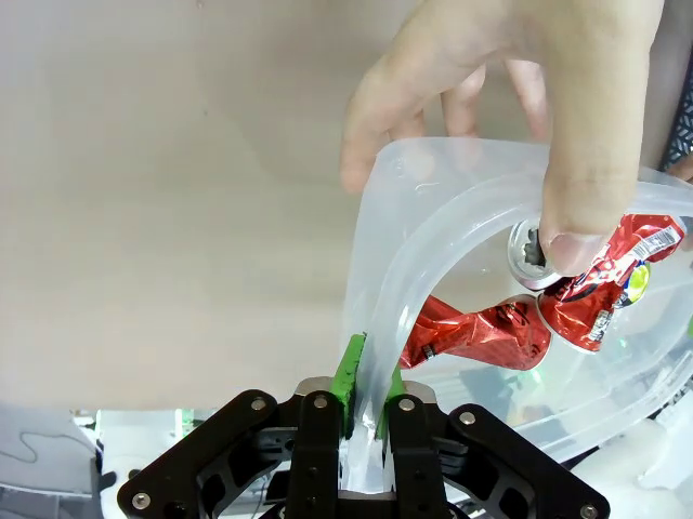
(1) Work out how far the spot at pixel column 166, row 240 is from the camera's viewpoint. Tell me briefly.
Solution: The camera is separated from the spot at pixel column 166, row 240 by 299mm.
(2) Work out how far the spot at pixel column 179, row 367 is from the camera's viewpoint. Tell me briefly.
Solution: The camera is separated from the spot at pixel column 179, row 367 by 382mm.
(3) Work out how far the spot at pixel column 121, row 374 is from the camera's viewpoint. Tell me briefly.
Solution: The camera is separated from the spot at pixel column 121, row 374 by 370mm.
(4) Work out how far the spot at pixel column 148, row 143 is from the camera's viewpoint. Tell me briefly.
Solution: The camera is separated from the spot at pixel column 148, row 143 by 250mm.
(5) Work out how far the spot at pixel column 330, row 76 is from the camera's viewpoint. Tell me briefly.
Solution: The camera is separated from the spot at pixel column 330, row 76 by 258mm.
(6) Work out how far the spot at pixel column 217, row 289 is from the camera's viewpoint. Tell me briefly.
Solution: The camera is separated from the spot at pixel column 217, row 289 by 338mm.
